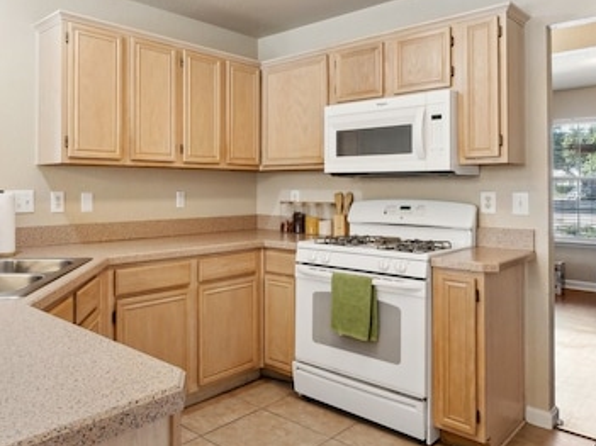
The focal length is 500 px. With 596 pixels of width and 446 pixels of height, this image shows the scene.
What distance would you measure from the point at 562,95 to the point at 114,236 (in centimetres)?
571

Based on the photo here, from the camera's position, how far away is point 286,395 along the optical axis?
3.04 meters

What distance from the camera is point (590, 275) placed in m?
6.60

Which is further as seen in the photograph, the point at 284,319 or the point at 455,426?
the point at 284,319

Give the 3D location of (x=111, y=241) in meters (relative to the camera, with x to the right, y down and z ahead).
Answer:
(-1.15, 0.11, 2.93)

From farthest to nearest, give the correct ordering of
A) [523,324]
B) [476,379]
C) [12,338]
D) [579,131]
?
1. [579,131]
2. [523,324]
3. [476,379]
4. [12,338]

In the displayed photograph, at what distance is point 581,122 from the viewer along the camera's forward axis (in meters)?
6.45

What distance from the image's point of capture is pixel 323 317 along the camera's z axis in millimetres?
2819

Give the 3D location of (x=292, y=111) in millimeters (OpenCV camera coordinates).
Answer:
(-48, -765, 3392)

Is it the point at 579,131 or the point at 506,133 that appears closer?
the point at 506,133

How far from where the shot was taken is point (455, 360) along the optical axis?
98.6 inches

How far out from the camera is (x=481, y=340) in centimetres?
243

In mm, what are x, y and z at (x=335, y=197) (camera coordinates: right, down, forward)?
(234, -181, 3483)

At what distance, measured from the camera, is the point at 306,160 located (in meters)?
3.35

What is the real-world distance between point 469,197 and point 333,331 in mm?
1102

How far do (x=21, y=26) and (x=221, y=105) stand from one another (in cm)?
130

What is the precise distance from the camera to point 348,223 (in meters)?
3.37

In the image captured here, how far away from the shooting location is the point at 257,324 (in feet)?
10.3

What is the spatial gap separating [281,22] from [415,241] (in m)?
1.84

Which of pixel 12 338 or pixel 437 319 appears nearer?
pixel 12 338

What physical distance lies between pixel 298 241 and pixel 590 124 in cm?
486

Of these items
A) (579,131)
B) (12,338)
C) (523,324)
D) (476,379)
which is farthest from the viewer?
(579,131)

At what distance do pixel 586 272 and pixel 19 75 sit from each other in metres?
6.52
